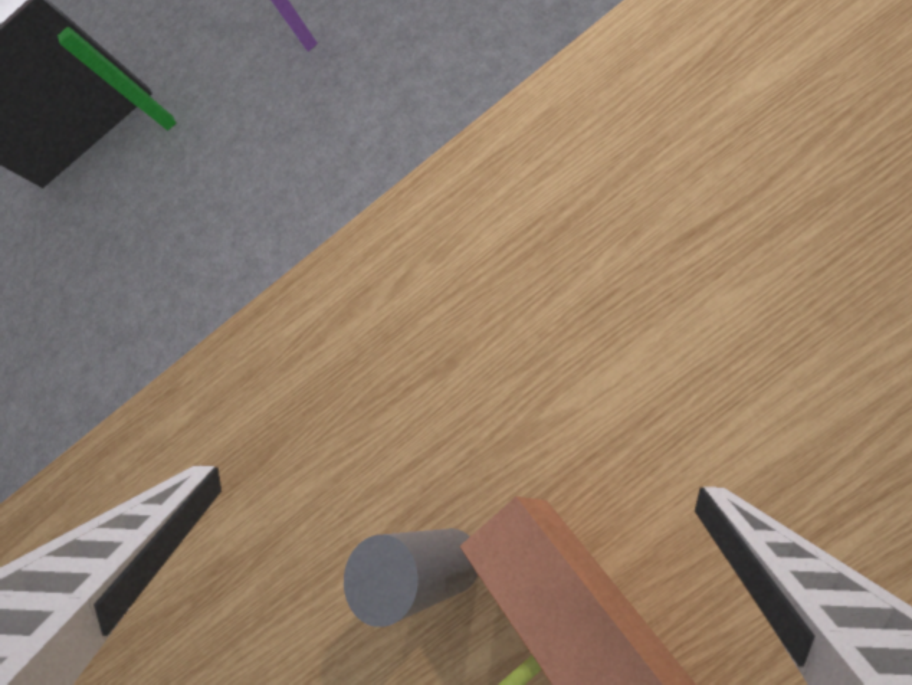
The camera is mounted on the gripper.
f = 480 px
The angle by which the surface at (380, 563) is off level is 0 deg.
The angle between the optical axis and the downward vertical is 27 deg.
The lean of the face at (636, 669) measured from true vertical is 90 deg.
